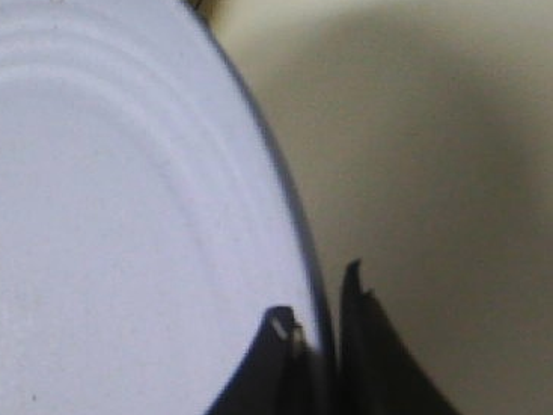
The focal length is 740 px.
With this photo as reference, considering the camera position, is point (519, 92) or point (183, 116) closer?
point (183, 116)

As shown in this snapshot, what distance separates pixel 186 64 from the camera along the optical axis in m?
0.146

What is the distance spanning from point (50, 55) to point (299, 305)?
3.83 inches

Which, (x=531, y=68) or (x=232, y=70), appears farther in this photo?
(x=531, y=68)

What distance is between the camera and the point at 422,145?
246mm

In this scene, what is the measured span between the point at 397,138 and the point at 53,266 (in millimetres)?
128

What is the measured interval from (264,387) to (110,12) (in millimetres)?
99

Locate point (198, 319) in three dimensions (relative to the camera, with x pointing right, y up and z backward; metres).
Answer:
(-0.015, -0.022, -0.150)

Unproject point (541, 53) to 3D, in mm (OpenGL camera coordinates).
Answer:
(84, 49, -230)

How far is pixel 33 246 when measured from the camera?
17.6cm

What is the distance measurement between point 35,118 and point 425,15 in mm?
147

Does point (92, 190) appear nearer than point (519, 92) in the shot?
Yes

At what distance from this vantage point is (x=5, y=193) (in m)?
0.182

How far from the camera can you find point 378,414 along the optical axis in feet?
0.271

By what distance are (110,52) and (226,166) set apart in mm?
41

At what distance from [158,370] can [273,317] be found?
0.052 meters

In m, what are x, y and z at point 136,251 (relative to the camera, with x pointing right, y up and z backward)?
(-0.030, -0.009, -0.161)

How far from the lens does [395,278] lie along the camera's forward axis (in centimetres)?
23.6

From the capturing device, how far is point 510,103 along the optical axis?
231mm

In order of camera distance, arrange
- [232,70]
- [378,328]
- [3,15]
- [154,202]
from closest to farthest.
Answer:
[378,328], [232,70], [154,202], [3,15]

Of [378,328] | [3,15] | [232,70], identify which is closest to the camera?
[378,328]

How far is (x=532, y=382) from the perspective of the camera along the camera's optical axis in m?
0.200

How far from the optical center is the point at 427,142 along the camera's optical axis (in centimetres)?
24.6
